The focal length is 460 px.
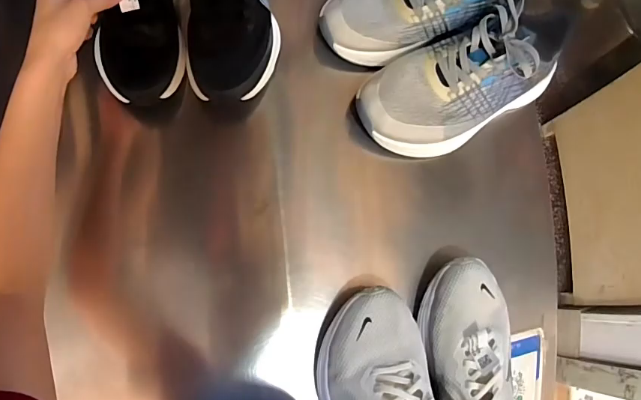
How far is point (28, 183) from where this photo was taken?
322 millimetres

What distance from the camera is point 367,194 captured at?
6.045ft

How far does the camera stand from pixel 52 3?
0.342 metres

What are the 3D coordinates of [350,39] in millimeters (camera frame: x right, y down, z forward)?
(37, -174, 491)

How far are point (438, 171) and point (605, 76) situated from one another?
0.806 metres

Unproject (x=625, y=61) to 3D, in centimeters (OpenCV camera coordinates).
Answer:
(121.8, -44.5, 145.0)

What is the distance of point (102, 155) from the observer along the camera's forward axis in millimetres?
502

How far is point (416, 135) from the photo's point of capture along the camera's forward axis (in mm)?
493

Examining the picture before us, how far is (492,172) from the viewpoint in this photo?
5.870ft

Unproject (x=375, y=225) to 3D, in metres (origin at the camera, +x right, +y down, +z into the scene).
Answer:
(0.215, 0.103, 1.792)

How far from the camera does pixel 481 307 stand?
454 mm

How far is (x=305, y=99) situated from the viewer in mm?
1735

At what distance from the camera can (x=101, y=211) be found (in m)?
0.526

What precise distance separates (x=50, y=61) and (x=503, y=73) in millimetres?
459
